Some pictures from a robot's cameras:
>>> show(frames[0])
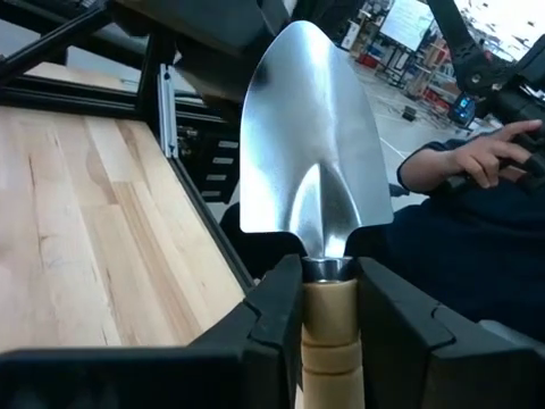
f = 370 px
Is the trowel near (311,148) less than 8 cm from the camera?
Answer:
No.
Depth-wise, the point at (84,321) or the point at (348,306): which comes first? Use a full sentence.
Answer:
Looking at the point at (84,321) and the point at (348,306), the camera sits closer to the point at (348,306).
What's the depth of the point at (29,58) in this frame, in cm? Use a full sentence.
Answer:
The distance between the lens and the point at (29,58) is 54.5 cm.
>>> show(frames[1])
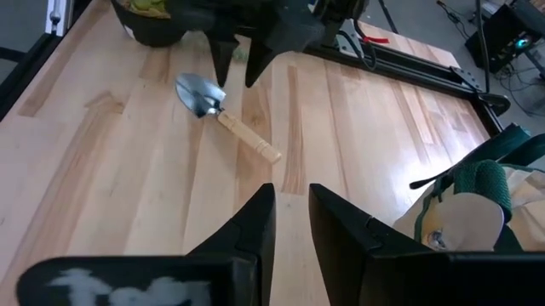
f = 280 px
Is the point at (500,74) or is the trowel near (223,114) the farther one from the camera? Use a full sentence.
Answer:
Between the point at (500,74) and the trowel near (223,114), the greater distance from the camera belongs to the point at (500,74).
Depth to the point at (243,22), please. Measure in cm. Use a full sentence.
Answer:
Seen from the camera, the point at (243,22) lies at a depth of 28.4 cm.
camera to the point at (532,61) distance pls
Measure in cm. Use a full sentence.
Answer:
Seen from the camera, the point at (532,61) lies at a depth of 279.9 cm.
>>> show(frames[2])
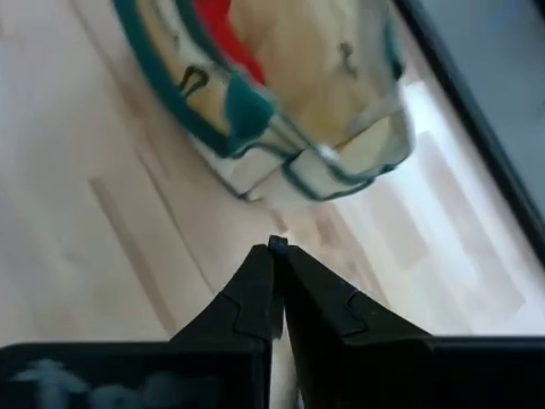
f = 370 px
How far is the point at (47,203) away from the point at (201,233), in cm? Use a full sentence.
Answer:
The point at (47,203) and the point at (201,233) sit about 11.5 cm from each other.
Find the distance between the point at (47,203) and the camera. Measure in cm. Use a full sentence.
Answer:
Looking through the camera, the point at (47,203) is about 25.8 cm away.
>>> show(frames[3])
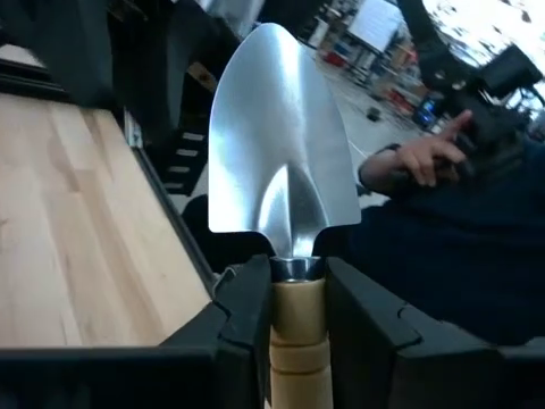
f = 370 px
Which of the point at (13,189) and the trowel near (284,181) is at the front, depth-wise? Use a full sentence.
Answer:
Of the point at (13,189) and the trowel near (284,181), the one in front from the camera's view is the trowel near (284,181).
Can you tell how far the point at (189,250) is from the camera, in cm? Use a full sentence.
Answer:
From the lens, the point at (189,250) is about 46.5 cm away.
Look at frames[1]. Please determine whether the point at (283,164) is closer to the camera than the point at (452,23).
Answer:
Yes.
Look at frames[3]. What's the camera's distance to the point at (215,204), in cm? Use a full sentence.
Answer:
The point at (215,204) has a depth from the camera of 11.5 cm.
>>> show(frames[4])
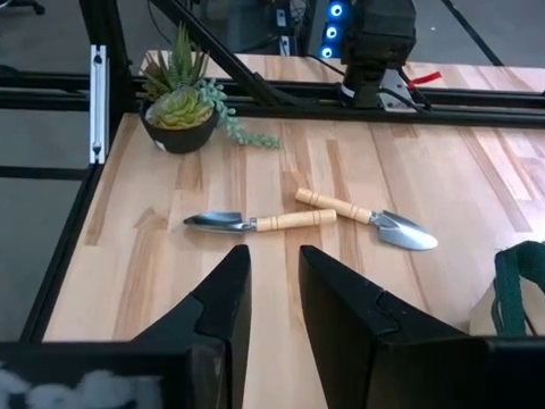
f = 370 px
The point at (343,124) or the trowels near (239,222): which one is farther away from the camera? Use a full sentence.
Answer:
From the camera's viewpoint, the farther of the point at (343,124) and the trowels near (239,222) is the point at (343,124).
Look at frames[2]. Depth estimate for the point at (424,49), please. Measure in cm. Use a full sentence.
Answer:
The estimated depth of the point at (424,49) from the camera is 45.5 cm.
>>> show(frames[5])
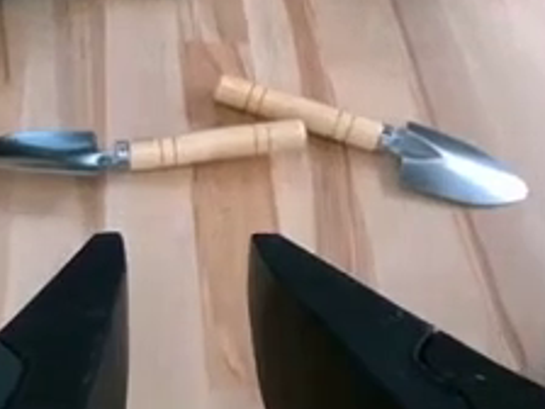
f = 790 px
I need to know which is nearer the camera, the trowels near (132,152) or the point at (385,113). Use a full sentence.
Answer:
Comparing how far the trowels near (132,152) and the point at (385,113) are from the camera, the nearer is the trowels near (132,152).
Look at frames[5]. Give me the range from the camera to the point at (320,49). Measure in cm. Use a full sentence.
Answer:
From where the picture was taken, the point at (320,49) is about 48.5 cm away.
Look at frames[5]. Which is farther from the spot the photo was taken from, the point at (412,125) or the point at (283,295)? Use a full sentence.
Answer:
Of the two, the point at (412,125) and the point at (283,295), the farther is the point at (412,125).
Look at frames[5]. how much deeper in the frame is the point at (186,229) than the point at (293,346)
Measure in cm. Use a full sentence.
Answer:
With the point at (293,346) set to zero depth, the point at (186,229) sits at 30.3 cm.
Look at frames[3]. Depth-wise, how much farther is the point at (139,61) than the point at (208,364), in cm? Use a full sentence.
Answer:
The depth of the point at (139,61) minus the depth of the point at (208,364) comes out to 16.2 cm.
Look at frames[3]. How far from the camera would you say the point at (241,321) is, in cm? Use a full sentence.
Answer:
Along the camera's viewing axis, the point at (241,321) is 6.6 cm out.
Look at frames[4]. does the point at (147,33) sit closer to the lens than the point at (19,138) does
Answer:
No.
